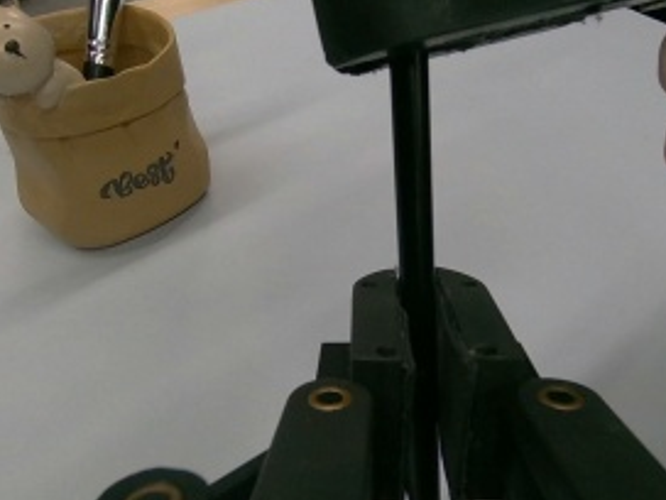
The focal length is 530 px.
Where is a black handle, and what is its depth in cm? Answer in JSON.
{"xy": [410, 175], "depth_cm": 8.3}
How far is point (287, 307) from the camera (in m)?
0.225
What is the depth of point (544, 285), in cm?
23.6
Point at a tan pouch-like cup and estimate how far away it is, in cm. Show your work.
Position in the image: (104, 138)
Edge pixels: (11, 146), (175, 43)
Apparent size = sqrt((175 - 11)^2 + (146 - 43)^2) = 194 px
Actual size: about 7.6 cm
Distance = focal length * actual size / apparent size = 530 * 7.6 / 194 = 20.8 cm
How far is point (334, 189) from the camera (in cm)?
27.4
